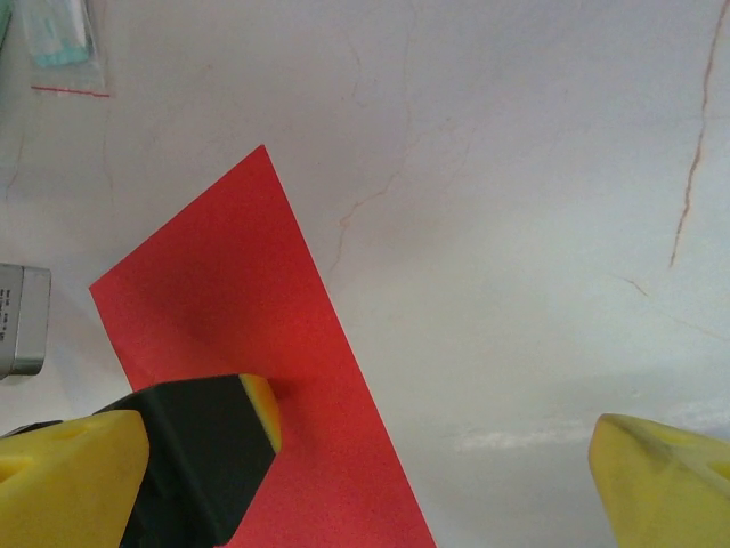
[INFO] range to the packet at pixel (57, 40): 24.1 centimeters
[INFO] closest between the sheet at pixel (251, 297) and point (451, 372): Point (451, 372)
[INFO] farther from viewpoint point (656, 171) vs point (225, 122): Point (225, 122)
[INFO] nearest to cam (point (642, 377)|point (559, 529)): Point (642, 377)
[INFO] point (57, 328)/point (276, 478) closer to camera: Point (276, 478)
